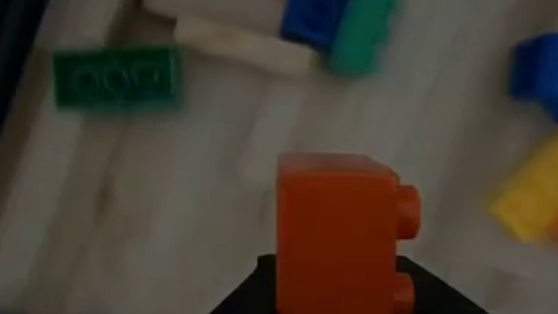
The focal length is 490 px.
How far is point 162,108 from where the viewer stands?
28.4 cm

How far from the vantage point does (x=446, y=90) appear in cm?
28.5

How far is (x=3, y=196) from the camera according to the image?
0.932 feet

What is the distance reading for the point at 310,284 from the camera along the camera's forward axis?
8.0cm

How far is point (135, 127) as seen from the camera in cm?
28.4

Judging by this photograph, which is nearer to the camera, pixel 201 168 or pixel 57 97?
pixel 57 97

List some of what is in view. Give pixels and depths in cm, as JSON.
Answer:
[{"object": "orange brick", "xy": [332, 271], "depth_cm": 8.0}, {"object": "green brick", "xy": [118, 79], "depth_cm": 26.2}]

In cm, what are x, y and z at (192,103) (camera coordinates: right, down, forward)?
(-4.9, -3.0, 28.4)

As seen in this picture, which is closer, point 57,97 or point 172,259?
point 57,97

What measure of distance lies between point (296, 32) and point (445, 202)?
0.13 metres

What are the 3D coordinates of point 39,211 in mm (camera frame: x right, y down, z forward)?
(-139, 32, 284)

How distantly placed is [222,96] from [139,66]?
0.05 meters

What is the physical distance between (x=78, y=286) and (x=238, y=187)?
0.11 m

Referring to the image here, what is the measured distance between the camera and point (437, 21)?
28.5 centimetres

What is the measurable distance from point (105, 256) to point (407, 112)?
19.7 cm

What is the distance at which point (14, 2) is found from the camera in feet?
0.88

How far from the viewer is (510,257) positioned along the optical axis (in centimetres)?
28.7
